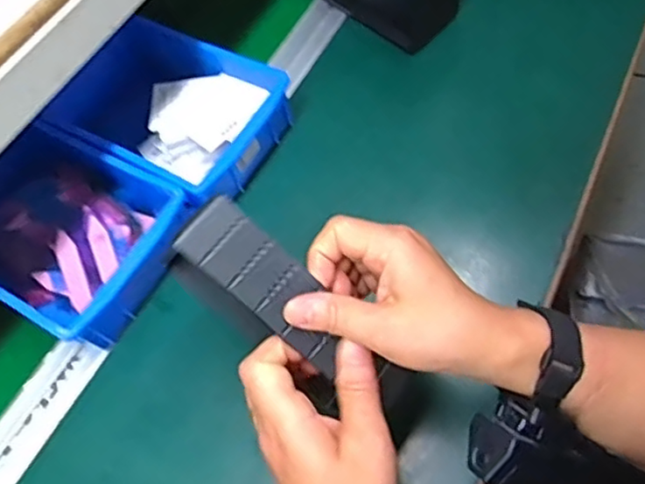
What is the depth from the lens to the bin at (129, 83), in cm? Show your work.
Opposite edges: (91, 58), (269, 155)
Physical size across the line of sight ≈ 18.7 cm
Size in pixels = √((269 - 91)² + (155 - 58)²) = 203 px
Focal length ≈ 620 px
Depth = focal length × physical size / size in pixels = 620 × 18.7 / 203 = 57.1 cm
